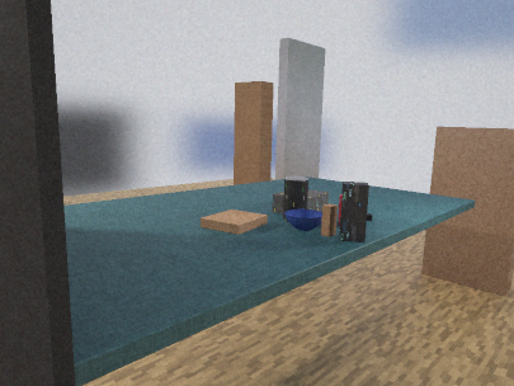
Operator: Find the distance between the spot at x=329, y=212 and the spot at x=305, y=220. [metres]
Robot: 0.063 m
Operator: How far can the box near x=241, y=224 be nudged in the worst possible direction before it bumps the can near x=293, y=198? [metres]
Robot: 0.056 m
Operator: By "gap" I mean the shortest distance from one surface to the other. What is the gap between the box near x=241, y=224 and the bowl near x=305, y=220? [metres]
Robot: 0.056 m
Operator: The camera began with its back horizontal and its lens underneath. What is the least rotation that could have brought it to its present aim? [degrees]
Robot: 80 degrees
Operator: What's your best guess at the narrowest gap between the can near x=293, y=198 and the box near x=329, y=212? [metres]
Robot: 0.110 m
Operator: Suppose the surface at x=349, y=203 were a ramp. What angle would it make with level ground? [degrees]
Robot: 90 degrees
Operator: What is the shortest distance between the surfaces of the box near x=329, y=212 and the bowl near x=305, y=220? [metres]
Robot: 0.012 m
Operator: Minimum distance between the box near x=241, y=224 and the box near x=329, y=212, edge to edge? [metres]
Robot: 0.163 m
